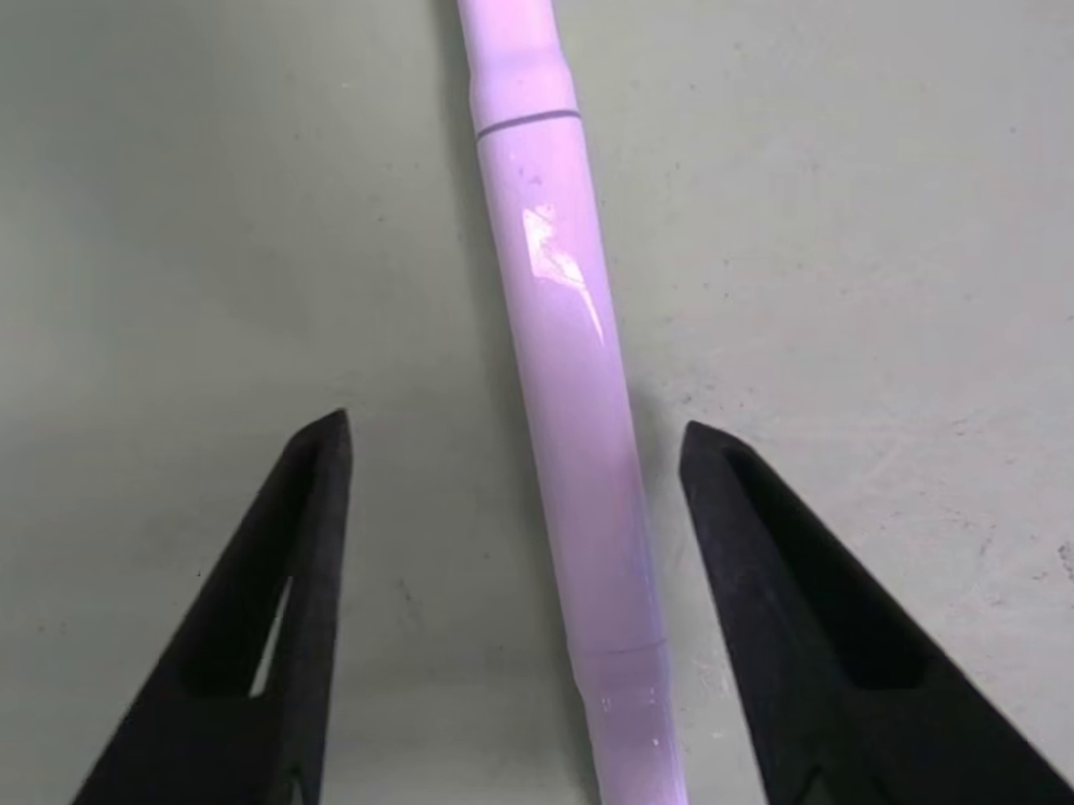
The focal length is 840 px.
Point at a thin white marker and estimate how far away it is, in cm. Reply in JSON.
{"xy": [586, 424], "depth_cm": 12.7}
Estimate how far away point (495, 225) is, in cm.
12.8
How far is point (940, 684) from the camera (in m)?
0.083
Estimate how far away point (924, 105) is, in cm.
13.4
